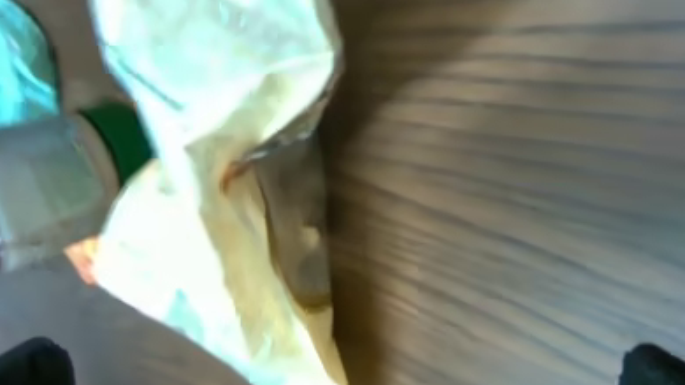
Input: Please give distance of the spot at pixel [137, 275] from the crumpled beige pouch seen at [213, 43].
Output: about 15.4 cm
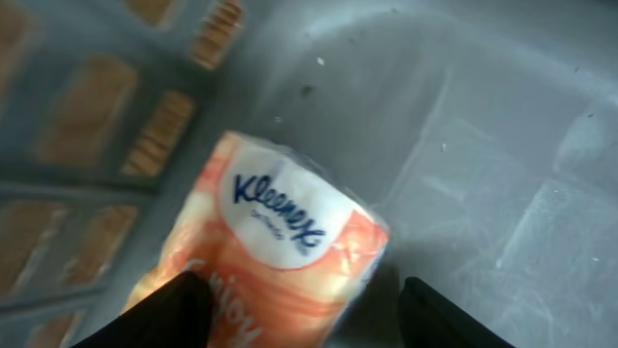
Input: Please give distance of the spot at pixel [270, 317] from the basket seen at [506, 143].
Output: about 8.3 cm
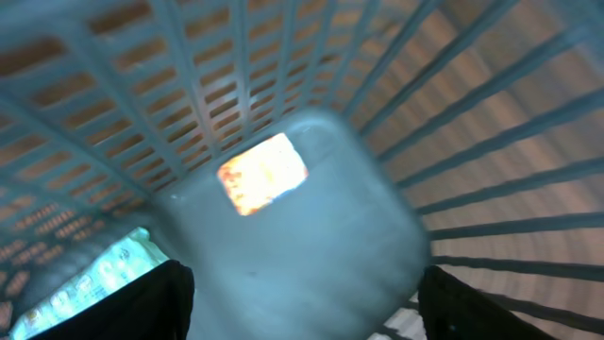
Input: Please give distance of the blurred pale box seen at [263, 174] from the spot at pixel [357, 67].
Output: about 13.3 cm
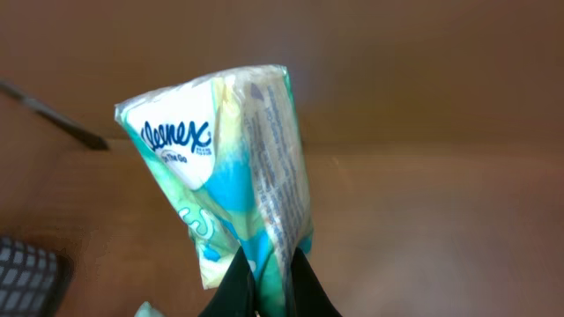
Input: Please give distance of the blue-green plastic tissue pack seen at [231, 167] from the spot at pixel [219, 119].
Output: about 1.2 cm
